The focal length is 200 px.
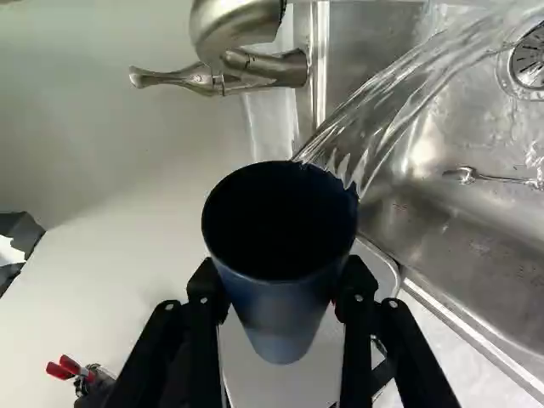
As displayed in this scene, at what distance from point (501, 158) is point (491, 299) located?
0.230m

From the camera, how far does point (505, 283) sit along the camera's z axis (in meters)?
0.270

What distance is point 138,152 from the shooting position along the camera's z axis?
385mm

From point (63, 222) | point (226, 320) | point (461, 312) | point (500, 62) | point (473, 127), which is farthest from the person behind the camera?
point (226, 320)

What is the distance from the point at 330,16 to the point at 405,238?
1.256 ft

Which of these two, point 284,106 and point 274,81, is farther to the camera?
point 284,106

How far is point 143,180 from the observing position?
41.0cm

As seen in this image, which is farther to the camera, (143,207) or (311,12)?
(143,207)

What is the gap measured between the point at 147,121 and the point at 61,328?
1.771ft

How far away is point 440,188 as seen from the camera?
409mm

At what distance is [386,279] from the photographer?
1.134 feet

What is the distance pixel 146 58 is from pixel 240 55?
0.209 metres

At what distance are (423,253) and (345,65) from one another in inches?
13.33

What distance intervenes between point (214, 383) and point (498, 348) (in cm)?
33.5

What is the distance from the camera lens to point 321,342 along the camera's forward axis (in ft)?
1.396

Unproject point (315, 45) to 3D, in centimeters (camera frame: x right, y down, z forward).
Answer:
(5.6, -25.7, 31.2)

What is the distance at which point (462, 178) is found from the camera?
0.374 meters

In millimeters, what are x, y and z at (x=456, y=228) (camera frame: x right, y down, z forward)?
(323, 31, 367)

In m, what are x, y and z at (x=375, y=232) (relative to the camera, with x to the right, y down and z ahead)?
(0.190, 0.042, 0.404)

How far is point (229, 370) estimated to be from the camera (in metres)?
0.402

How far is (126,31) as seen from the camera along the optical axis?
30.3cm

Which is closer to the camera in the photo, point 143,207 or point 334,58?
point 334,58

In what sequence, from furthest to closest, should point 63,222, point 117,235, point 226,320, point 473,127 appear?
1. point 226,320
2. point 117,235
3. point 63,222
4. point 473,127
